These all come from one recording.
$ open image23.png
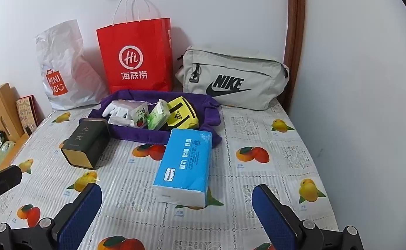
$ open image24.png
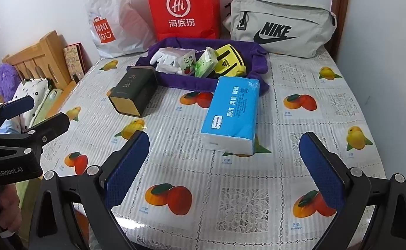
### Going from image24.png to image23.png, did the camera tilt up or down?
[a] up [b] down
a

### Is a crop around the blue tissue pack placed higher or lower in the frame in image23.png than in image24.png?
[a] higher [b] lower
b

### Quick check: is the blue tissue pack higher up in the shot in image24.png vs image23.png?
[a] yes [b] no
a

